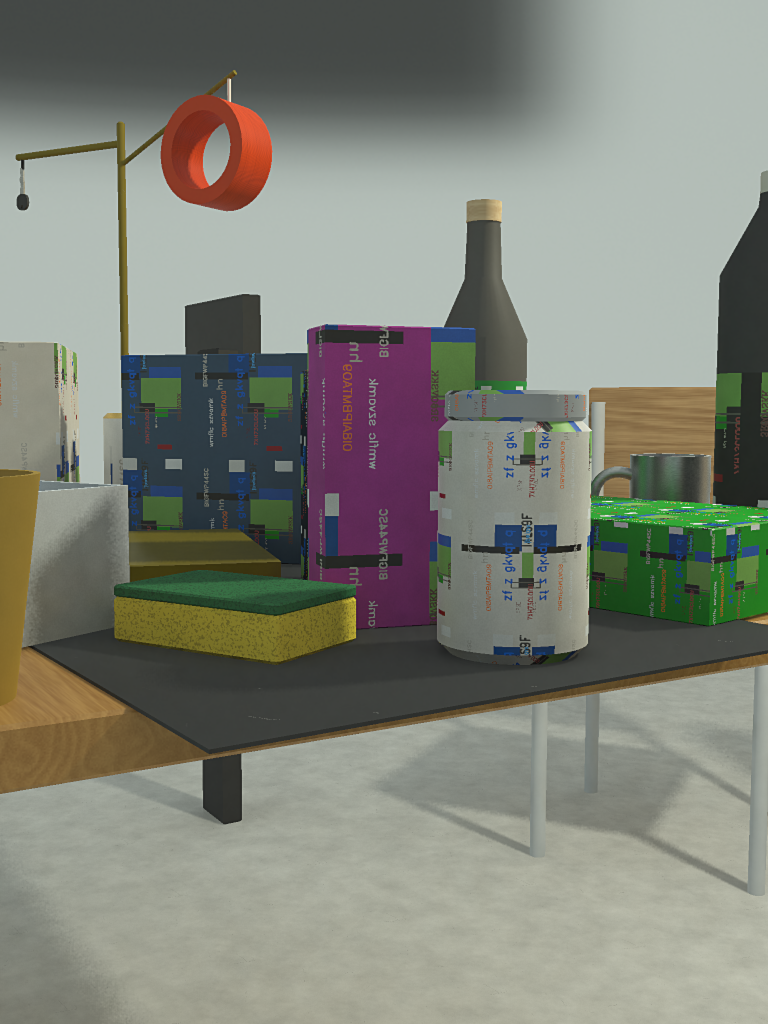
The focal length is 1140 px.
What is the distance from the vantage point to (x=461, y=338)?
2.126 ft

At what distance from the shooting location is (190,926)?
177.2 centimetres

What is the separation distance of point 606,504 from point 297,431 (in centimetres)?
25.1

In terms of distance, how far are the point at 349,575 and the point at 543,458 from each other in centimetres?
14.9

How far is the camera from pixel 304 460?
805 mm

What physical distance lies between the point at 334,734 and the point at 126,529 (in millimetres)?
197

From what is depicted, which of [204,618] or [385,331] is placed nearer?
[204,618]

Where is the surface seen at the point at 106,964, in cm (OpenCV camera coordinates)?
(-40.3, 65.7, 165.0)

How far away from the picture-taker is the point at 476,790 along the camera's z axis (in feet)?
7.897

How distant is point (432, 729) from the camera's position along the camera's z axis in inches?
112.74

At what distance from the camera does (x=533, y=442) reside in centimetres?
54.1

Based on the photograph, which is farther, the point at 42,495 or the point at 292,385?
the point at 292,385

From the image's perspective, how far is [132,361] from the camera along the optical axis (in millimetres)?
941

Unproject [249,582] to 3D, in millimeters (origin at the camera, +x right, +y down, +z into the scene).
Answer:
(-73, 38, 619)

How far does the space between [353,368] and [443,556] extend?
0.126 metres

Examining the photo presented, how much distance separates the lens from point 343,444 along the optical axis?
2.074 feet
